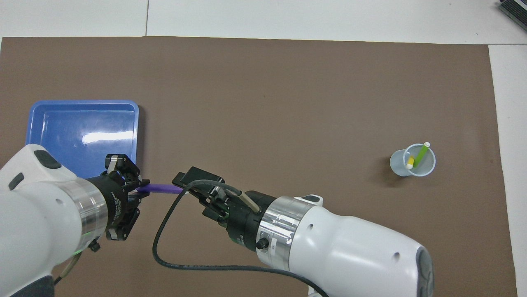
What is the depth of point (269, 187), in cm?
86.4
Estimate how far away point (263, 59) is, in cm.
93.0
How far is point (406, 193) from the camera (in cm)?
86.3
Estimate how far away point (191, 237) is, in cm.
84.4
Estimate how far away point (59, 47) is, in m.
0.928
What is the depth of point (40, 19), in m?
0.941
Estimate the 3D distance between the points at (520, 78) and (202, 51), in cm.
104.8
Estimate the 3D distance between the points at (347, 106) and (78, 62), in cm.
88.8
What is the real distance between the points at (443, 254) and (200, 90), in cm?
90.0
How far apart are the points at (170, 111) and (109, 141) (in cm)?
20.7
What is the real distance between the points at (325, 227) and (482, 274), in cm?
83.9
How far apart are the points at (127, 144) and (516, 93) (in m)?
1.253
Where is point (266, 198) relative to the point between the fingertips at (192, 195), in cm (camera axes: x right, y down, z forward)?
12.3, -1.3, -10.1
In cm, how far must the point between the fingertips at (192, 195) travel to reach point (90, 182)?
16.1
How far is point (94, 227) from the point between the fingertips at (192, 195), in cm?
17.8
